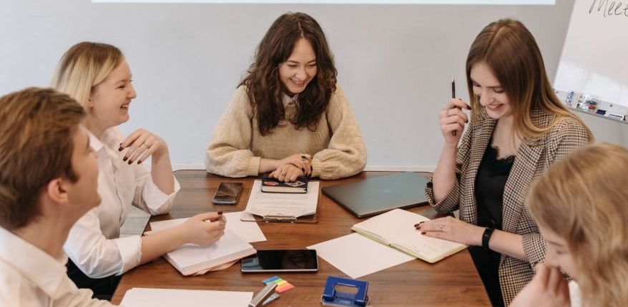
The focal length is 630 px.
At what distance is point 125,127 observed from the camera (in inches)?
150

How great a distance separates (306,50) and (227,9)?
1.50 meters

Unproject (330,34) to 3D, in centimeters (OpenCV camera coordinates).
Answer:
(9, -68, 358)

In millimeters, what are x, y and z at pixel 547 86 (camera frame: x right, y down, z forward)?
(630, -181, 1706)

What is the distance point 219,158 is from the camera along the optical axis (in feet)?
6.89

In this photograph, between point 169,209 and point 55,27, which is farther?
point 55,27

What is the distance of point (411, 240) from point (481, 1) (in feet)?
7.42

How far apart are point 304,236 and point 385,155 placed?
2254mm

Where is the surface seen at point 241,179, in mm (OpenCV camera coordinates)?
(-241, 86, 2076)

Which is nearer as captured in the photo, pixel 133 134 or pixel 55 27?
pixel 133 134

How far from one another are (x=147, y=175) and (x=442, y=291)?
0.98 m

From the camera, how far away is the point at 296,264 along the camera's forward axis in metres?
1.46

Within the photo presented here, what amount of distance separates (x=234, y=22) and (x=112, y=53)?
1918 millimetres

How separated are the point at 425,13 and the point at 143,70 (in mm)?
1664

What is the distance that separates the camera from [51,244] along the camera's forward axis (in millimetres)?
1076

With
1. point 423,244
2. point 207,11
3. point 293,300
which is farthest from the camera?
point 207,11

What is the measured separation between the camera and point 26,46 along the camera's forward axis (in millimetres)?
3659

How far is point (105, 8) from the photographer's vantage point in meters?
3.55

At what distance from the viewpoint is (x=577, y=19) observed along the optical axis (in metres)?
2.71

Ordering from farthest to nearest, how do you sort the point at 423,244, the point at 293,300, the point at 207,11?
the point at 207,11, the point at 423,244, the point at 293,300

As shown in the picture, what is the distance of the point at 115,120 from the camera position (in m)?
1.71

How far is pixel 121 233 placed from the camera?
3145mm

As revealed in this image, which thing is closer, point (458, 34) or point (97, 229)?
point (97, 229)
